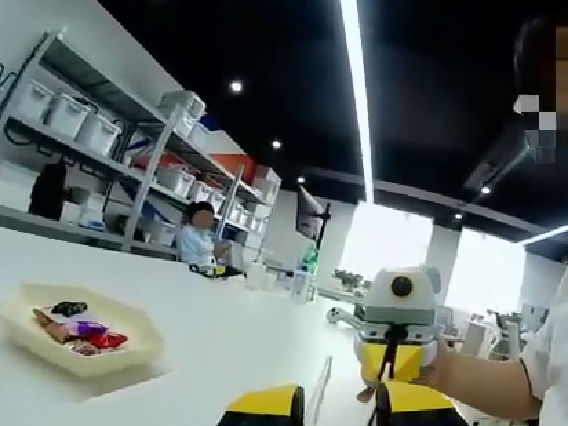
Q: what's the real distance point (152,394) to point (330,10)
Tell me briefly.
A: Straight line: 262 centimeters.
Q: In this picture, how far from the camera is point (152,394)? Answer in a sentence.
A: The camera is 21 centimeters from point (152,394).
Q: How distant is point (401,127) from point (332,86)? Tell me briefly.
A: Just about 107 centimeters.
